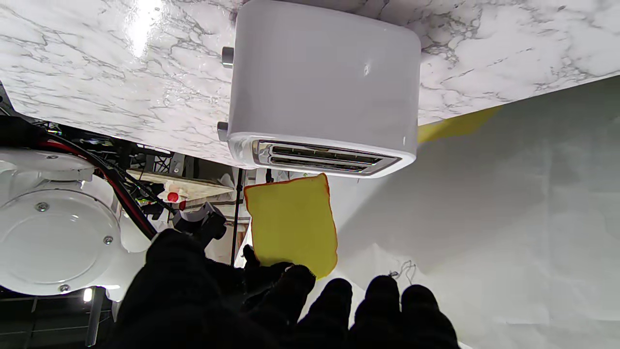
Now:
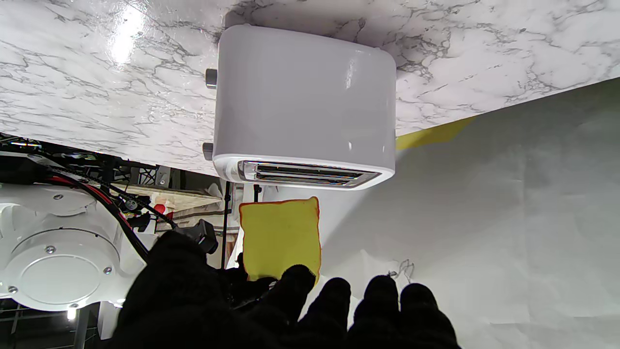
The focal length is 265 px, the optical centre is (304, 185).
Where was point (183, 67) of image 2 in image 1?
[200, 47]
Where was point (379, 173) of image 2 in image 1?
[398, 158]
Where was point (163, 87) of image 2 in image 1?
[179, 68]
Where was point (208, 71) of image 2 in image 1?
[224, 49]
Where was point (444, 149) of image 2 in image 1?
[464, 142]
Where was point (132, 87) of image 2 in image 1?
[148, 69]
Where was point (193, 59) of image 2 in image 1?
[210, 38]
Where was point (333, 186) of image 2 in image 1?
[348, 173]
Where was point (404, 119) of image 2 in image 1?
[424, 107]
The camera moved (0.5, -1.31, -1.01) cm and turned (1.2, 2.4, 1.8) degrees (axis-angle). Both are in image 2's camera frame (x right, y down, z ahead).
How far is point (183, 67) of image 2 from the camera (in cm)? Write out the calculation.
Same point in image 1: (200, 47)
Lens distortion: small
Without the rotation = (200, 47) rotated by (-1.2, -2.4, -1.8) degrees = (184, 55)
Parallax in y = 55 − 67 = -12 px
Pixels from centre = 55 − 185 = -130 px
Depth = (focal length × move down − pixels from centre × move ahead) / parallax = (265 × (-1.31) − (-130) × (-1.01)) / (-12) = (-347.15 − 131.3) / (-12) = -478.45 / (-12) = 39.9 cm
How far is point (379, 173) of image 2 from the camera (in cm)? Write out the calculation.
Same point in image 1: (398, 158)
Lens distortion: small
Without the rotation = (398, 158) rotated by (-1.2, -2.4, -1.8) degrees = (385, 161)
Parallax in y = 161 − 173 = -12 px
Pixels from centre = 161 − 185 = -24 px
Depth = (focal length × move down − pixels from centre × move ahead) / parallax = (265 × (-1.31) − (-24) × (-1.01)) / (-12) = (-347.15 − 24.24) / (-12) = -371.39 / (-12) = 30.9 cm
